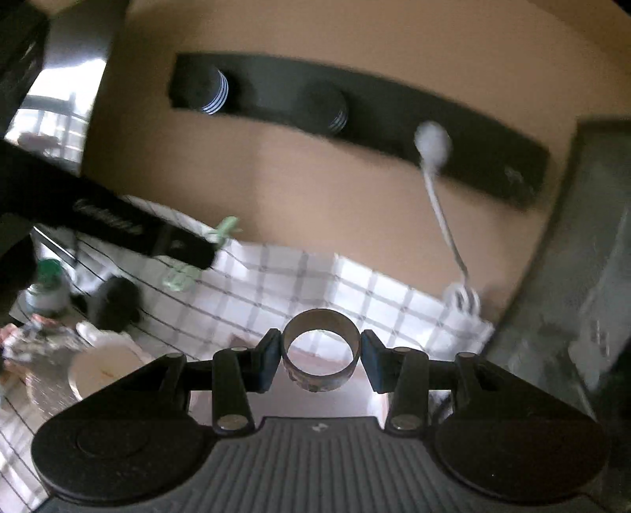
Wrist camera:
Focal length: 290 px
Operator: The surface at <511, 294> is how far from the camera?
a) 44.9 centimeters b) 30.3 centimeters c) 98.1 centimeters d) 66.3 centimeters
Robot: b)
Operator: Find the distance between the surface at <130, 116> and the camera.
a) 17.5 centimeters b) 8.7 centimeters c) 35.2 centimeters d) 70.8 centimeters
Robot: c)
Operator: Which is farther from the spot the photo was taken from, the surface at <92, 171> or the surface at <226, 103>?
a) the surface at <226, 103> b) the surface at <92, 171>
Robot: b)
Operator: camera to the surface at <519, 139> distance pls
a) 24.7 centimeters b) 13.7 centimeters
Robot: a)
